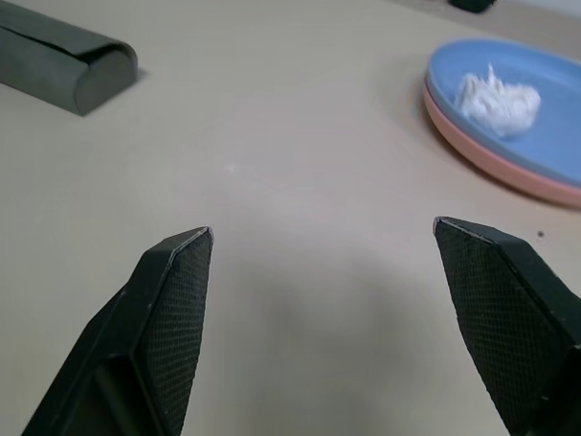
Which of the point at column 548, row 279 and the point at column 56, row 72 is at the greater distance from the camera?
the point at column 56, row 72

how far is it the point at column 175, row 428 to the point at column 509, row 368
6.2 centimeters

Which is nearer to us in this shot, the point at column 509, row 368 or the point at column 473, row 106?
the point at column 509, row 368

